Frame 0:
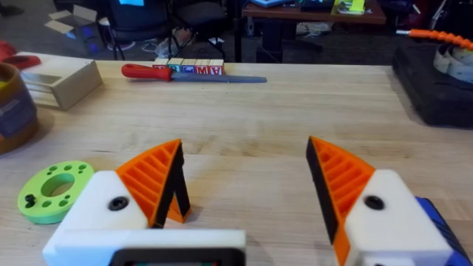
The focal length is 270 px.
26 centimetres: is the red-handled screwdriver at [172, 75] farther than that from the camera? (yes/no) Yes
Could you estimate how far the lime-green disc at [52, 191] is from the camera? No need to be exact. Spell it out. Thirty-five centimetres
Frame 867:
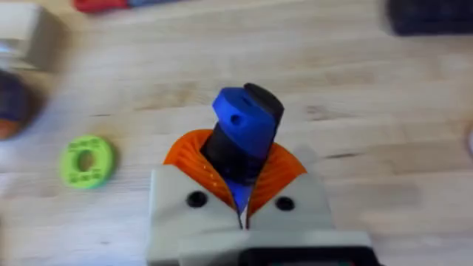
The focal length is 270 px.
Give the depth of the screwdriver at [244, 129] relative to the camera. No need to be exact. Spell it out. Seventeen centimetres
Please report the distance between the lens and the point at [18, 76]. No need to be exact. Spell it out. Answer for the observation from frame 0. Forty centimetres
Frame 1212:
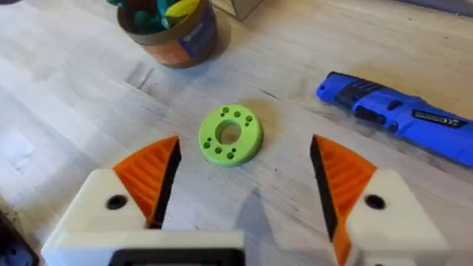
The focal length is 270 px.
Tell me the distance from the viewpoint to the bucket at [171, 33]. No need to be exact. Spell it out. Thirty-seven centimetres
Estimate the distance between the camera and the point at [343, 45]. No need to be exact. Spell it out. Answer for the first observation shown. Two hundred eighty-nine centimetres
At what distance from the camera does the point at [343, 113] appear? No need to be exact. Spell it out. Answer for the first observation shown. Forty-nine centimetres
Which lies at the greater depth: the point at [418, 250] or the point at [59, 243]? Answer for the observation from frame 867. The point at [59, 243]
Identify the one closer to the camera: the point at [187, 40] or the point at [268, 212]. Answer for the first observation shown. The point at [268, 212]
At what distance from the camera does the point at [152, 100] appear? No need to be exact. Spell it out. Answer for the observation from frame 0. Fifty-two centimetres
